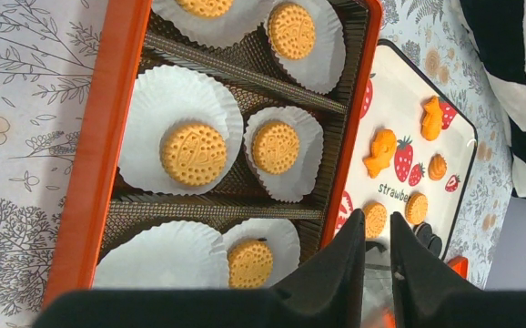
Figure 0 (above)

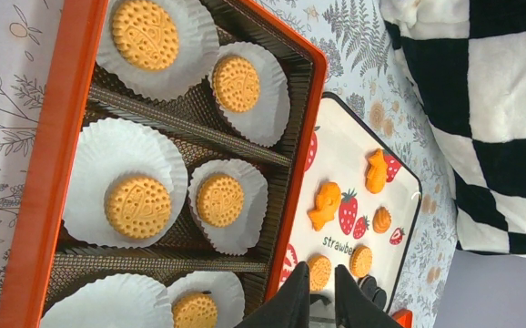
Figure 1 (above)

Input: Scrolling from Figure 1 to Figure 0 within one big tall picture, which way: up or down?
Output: down
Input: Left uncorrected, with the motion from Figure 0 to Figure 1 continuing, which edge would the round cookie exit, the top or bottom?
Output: bottom
